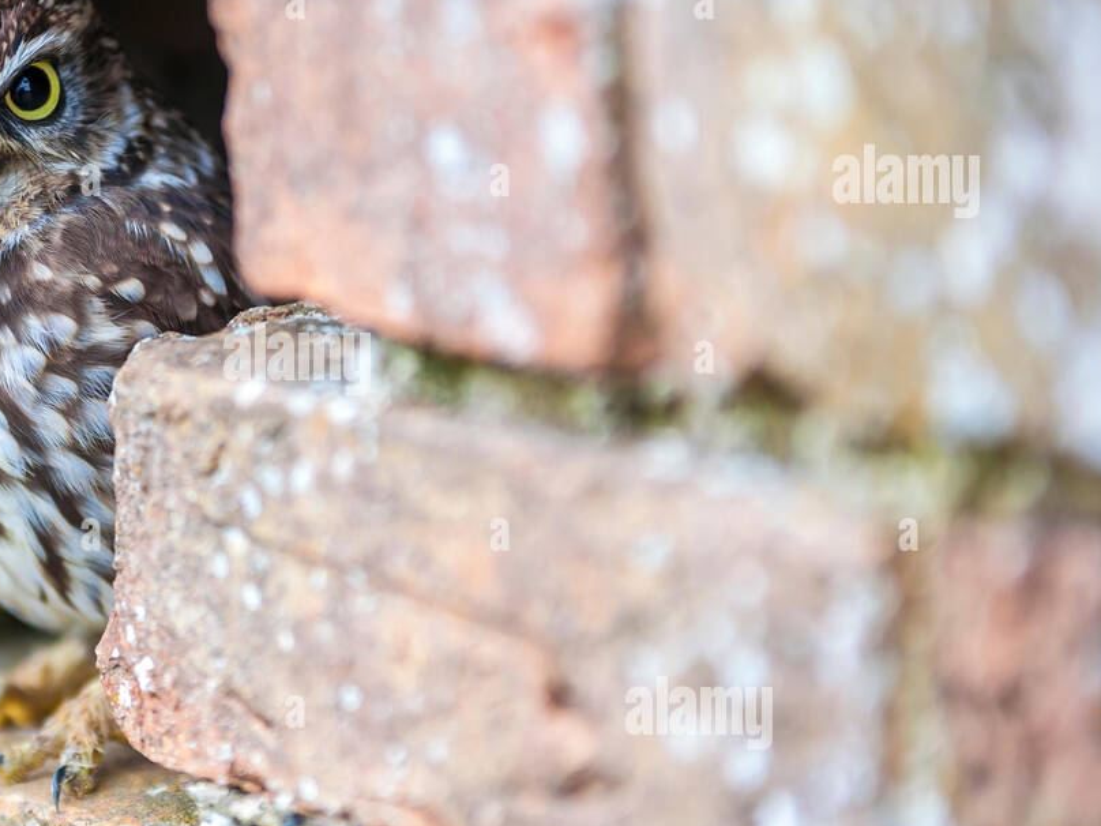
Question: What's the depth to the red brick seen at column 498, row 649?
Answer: 501 mm

